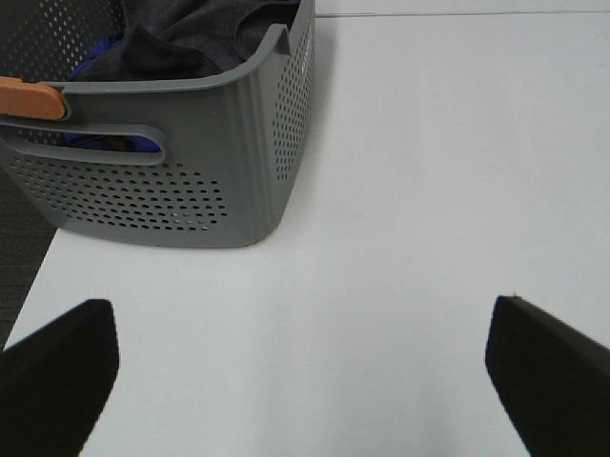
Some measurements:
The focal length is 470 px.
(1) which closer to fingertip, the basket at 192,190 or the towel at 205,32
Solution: The basket.
